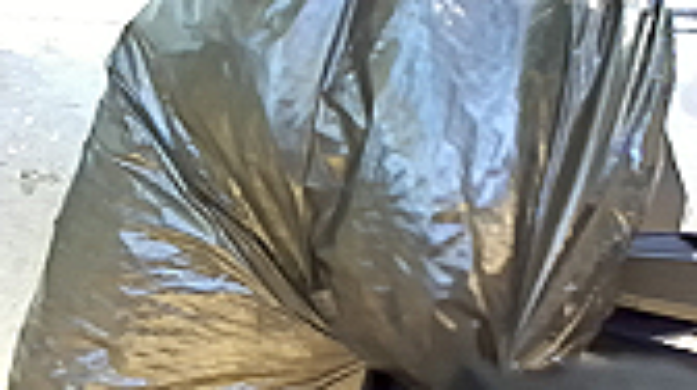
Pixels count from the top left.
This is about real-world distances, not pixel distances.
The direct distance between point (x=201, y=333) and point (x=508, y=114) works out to 13.4 centimeters.
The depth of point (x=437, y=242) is 12.3 centimeters.
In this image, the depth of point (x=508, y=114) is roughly 12.3 centimeters.
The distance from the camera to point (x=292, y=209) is 13.6 centimeters.
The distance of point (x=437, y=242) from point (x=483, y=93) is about 5.1 centimeters.
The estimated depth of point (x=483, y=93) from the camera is 12.3 centimeters.
